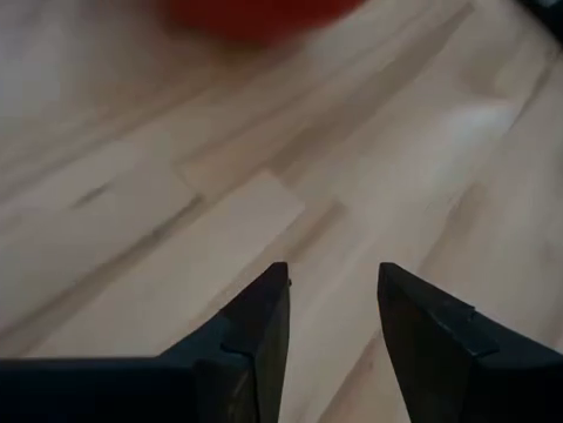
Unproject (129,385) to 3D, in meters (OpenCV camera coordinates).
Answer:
(-0.014, 0.016, 0.035)

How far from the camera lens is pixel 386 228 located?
0.958 feet

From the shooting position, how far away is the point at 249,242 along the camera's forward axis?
0.810ft

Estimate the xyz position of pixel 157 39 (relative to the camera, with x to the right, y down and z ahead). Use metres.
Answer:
(-0.090, -0.126, 0.284)

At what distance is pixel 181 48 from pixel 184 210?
0.130 m

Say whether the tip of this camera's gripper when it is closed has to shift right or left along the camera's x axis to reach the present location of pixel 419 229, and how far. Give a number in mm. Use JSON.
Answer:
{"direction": "right", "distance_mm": 96}

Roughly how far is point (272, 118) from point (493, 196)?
0.742 ft

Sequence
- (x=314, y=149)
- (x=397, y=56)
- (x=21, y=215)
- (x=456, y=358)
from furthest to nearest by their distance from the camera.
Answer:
(x=397, y=56) → (x=314, y=149) → (x=21, y=215) → (x=456, y=358)

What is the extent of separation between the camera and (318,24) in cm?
26.4

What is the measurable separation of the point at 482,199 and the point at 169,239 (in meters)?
0.283

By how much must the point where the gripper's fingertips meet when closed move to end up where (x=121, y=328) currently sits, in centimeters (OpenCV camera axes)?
(-10.0, 4.1, 9.4)

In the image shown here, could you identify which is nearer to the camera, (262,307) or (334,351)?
(262,307)

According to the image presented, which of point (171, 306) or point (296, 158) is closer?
point (171, 306)

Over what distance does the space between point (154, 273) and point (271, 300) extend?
0.514 ft

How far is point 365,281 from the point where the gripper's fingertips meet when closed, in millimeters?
166

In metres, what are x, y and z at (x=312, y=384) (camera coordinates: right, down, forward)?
(0.019, 0.104, 0.225)

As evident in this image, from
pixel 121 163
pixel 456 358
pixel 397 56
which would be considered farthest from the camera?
pixel 397 56

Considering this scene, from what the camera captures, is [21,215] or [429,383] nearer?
[429,383]

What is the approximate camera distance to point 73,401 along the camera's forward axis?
0.118 feet

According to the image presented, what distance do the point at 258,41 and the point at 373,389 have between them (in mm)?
279

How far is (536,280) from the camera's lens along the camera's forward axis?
33.1 cm

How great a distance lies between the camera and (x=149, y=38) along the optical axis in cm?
28.1

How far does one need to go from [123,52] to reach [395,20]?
28.9 cm

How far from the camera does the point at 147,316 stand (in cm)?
20.9

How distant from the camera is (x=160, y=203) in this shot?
236 millimetres

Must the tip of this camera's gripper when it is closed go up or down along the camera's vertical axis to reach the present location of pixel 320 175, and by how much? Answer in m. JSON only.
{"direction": "up", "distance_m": 0.047}

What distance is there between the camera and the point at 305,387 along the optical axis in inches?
8.79
